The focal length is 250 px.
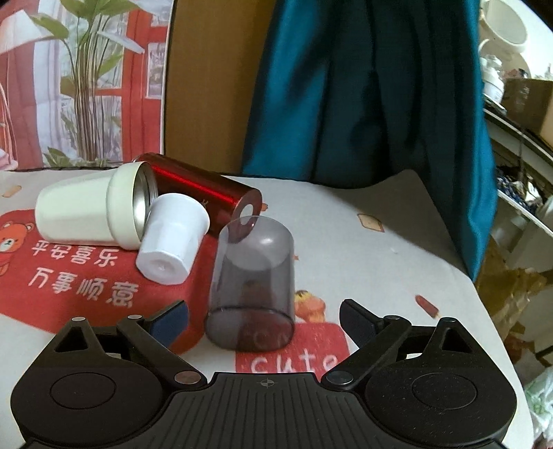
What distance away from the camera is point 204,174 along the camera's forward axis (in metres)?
0.277

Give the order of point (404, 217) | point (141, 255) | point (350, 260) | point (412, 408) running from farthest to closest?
point (404, 217)
point (350, 260)
point (141, 255)
point (412, 408)

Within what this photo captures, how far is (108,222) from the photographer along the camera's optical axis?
7.97 inches

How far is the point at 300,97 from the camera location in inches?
13.51

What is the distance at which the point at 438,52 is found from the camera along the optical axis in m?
0.179

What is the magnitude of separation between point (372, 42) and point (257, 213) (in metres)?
0.277

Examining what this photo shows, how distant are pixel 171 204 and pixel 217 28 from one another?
1.276 feet

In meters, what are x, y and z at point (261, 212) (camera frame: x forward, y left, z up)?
(0.340, 0.003, 0.037)

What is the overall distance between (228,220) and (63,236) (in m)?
0.180

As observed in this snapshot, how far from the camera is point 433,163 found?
11.35 inches

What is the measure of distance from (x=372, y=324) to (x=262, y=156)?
0.375 metres

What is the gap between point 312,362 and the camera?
0.598 feet

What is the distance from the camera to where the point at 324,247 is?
0.302 m

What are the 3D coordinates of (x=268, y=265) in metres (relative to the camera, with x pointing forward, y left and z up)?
(0.179, -0.003, -0.017)

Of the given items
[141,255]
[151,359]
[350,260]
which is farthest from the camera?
[350,260]

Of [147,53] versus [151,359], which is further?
[147,53]

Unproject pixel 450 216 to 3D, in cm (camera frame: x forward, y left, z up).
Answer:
(29.9, -26.7, 3.6)

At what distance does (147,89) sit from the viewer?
0.496 m

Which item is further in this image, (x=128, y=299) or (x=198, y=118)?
(x=198, y=118)

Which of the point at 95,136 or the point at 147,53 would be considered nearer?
the point at 147,53

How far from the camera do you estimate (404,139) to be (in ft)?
1.086

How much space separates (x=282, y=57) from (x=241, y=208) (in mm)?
240

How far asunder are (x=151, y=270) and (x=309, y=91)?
0.322 meters
